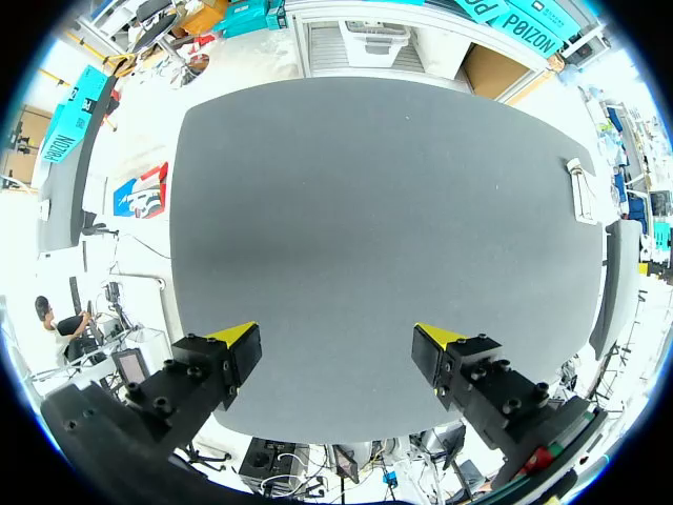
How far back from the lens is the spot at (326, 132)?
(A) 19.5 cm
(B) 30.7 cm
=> B
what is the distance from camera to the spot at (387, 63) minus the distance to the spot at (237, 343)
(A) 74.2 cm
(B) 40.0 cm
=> A
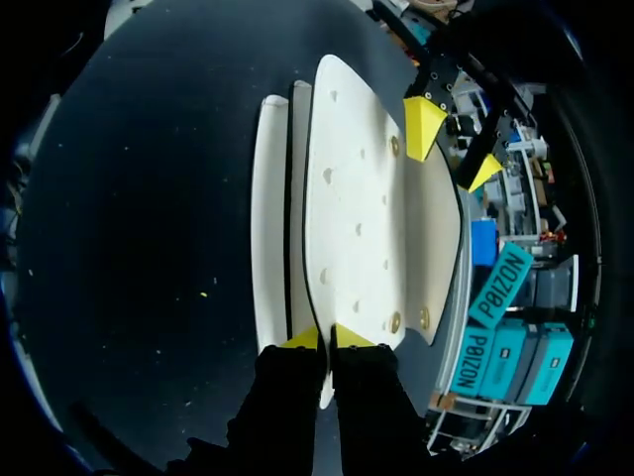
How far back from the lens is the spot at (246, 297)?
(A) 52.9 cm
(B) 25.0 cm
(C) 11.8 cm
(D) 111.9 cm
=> C
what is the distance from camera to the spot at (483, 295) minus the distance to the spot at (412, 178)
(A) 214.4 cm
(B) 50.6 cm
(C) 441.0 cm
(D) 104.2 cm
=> B
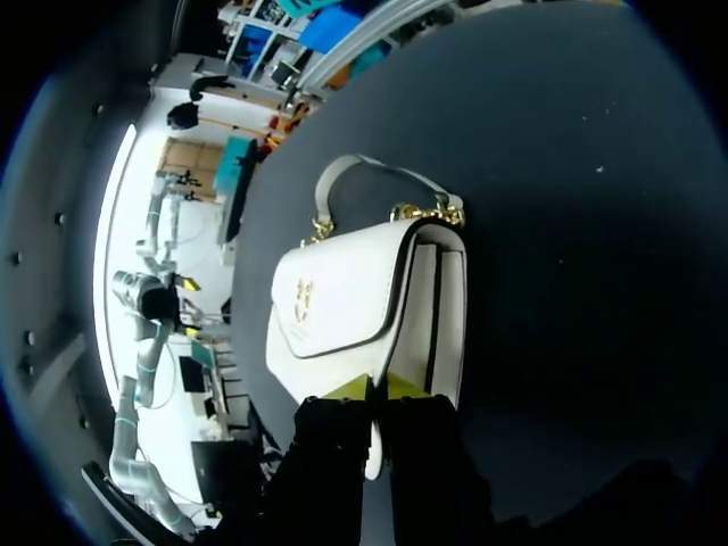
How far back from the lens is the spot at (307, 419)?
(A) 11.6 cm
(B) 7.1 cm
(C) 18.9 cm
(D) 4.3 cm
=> B
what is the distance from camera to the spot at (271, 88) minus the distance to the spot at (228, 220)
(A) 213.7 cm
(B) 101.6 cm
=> B
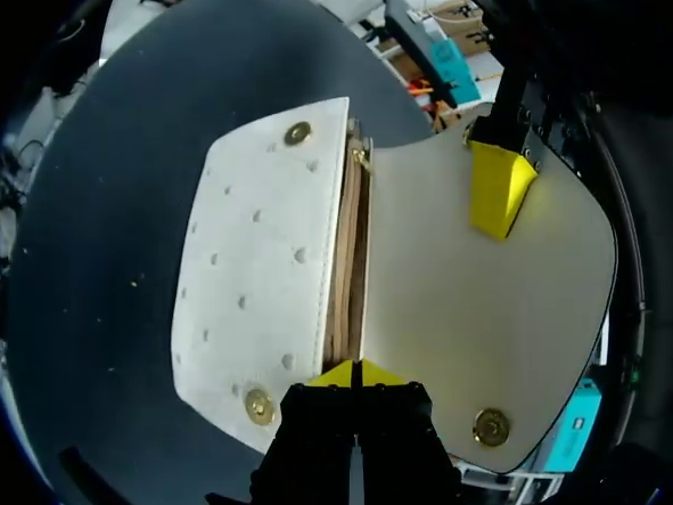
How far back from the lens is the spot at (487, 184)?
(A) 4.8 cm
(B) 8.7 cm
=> B
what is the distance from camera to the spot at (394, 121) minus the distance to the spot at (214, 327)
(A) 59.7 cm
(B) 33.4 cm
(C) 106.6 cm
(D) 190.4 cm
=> B
